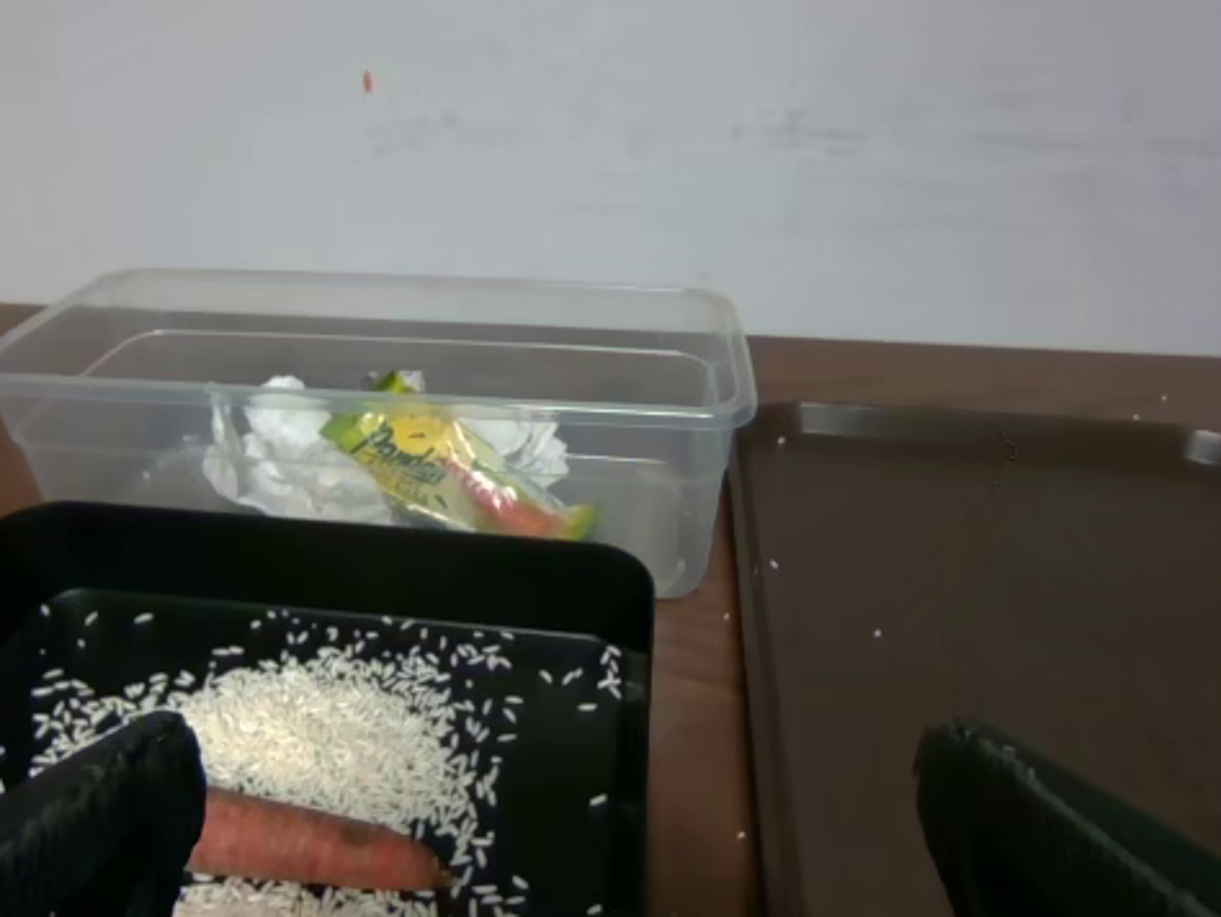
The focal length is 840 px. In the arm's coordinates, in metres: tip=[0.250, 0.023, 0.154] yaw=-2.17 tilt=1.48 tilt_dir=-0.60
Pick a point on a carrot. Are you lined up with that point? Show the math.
Carrot: at (276, 841)
Where the gripper would land, going straight down: below the picture
Offset right in the picture ≈ -0.080 m
Offset up in the picture ≈ 0.089 m
Picture right, in the arm's axes = (cos(yaw), sin(yaw)) = (cos(-2.17), sin(-2.17)) = (-0.564, -0.826)
Picture up, in the arm's axes = (-sin(yaw), cos(yaw)) = (0.826, -0.564)
Move = offset right × picture right + offset up × picture up = -0.080 × (-0.564, -0.826) + 0.089 × (0.826, -0.564) = (0.119, 0.016) m
Target = tip + move = (0.250, 0.023) + (0.119, 0.016) = (0.369, 0.039) m
Length of the move = √(0.119² + 0.016²) = 0.120 m
Lined up (within 0.02 m)? 0.120 ≥ 0.02, so no
